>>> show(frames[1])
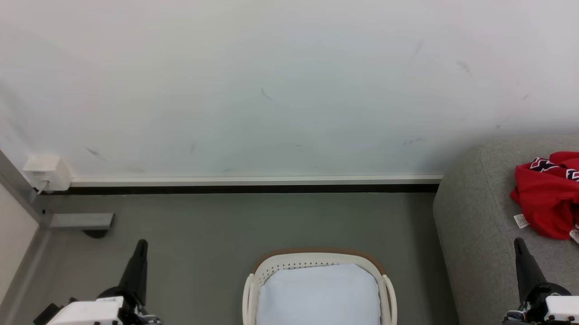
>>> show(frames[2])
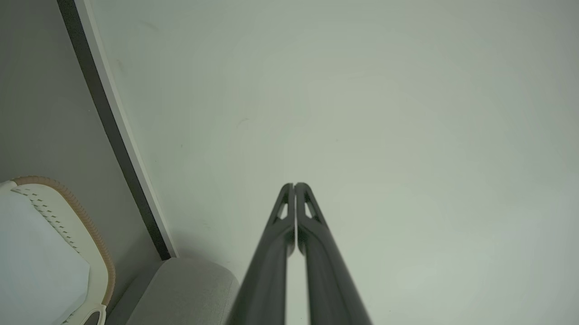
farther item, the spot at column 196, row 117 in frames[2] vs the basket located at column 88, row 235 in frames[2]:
spot at column 196, row 117 in frames[2]
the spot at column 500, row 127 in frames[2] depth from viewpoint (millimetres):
539
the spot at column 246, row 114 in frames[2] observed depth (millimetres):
547
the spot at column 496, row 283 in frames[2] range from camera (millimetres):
871
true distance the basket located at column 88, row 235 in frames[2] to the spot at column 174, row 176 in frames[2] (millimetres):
281
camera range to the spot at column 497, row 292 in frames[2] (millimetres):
900
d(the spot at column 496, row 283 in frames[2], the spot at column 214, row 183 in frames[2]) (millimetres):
1189
